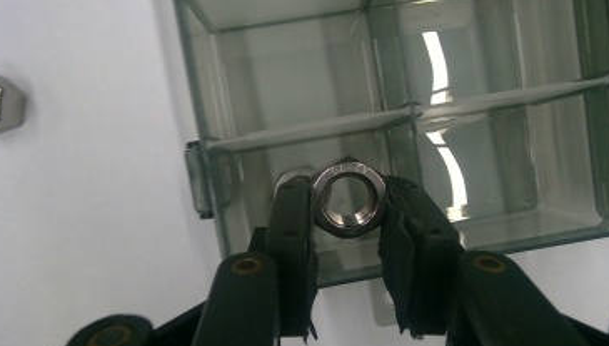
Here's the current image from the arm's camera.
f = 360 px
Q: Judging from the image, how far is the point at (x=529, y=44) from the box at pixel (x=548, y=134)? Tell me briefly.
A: ~3.9 centimetres
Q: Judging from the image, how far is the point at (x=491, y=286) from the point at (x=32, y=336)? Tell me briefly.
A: ~17.9 centimetres
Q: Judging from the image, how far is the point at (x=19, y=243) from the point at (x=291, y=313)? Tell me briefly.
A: ~14.0 centimetres
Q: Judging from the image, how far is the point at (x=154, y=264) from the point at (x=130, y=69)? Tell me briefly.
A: ~8.0 centimetres
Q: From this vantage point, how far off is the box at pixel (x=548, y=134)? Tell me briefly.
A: 15.1 centimetres, roughly.
